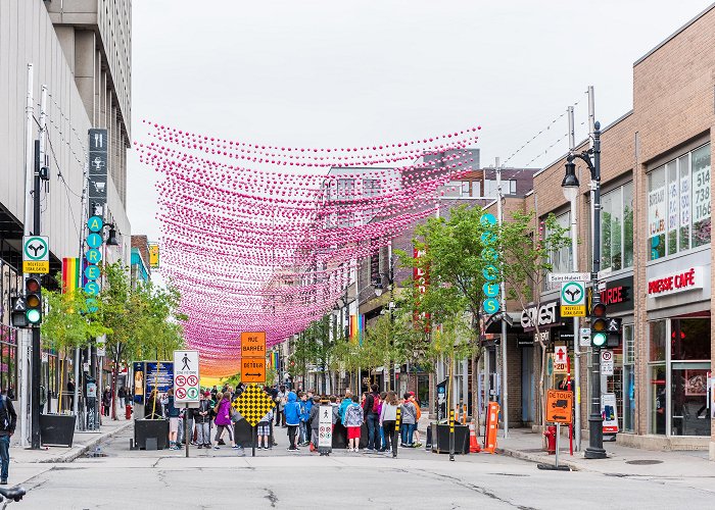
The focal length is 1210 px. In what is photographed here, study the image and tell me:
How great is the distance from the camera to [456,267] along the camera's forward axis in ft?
130

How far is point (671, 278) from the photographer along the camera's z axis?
102 feet

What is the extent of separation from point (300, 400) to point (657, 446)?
48.1 feet

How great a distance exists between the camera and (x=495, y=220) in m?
42.5

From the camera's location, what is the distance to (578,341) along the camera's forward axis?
33.3 meters

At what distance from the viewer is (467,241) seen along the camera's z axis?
128 ft

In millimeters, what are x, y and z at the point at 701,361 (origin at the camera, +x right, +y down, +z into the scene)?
(8859, 2751, 31109)

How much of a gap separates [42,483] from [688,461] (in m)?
15.0

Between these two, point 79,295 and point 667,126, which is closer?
point 667,126

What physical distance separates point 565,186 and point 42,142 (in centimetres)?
1357

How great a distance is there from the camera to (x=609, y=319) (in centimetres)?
2933

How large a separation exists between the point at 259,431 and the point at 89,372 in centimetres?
1489

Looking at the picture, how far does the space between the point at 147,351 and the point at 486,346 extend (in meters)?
27.7

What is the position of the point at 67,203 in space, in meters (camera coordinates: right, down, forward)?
(-12.22, -2.18, 50.94)

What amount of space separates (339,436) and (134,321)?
83.5ft

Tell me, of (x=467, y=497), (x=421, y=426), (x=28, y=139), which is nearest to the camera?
(x=467, y=497)

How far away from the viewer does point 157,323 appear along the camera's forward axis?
225 feet

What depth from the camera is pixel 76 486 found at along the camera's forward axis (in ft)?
65.7

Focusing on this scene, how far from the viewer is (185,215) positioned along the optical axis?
124 feet

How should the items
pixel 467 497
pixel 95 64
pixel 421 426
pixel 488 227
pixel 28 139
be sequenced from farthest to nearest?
pixel 95 64 → pixel 421 426 → pixel 488 227 → pixel 28 139 → pixel 467 497

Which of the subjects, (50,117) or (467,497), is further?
(50,117)

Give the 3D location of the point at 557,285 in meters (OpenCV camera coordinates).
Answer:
(6.99, 1.05, 42.25)

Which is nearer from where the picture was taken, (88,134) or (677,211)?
(677,211)
